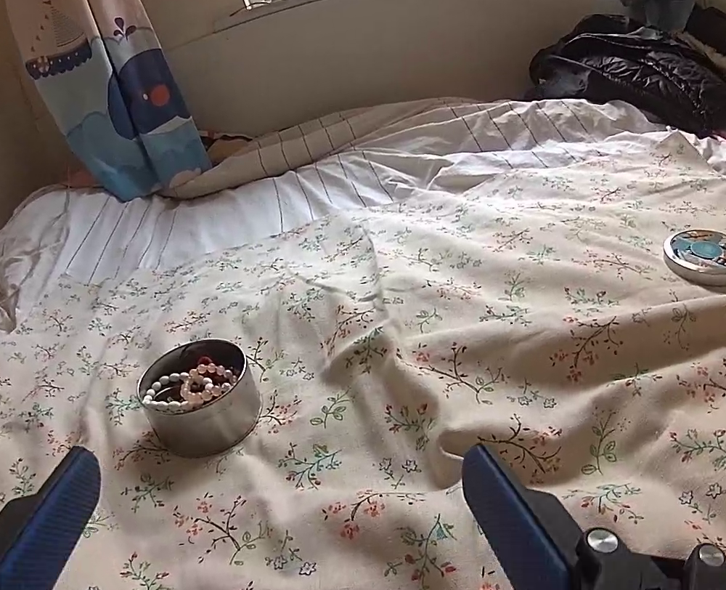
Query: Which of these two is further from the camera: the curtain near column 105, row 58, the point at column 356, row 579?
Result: curtain near column 105, row 58
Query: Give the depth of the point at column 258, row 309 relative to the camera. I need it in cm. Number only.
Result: 48.1
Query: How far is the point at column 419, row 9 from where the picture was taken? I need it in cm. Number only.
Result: 104.0
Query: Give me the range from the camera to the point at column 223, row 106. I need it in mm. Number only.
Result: 1119
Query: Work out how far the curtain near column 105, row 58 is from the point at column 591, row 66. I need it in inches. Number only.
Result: 44.3
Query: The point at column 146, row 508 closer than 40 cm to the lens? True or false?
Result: true
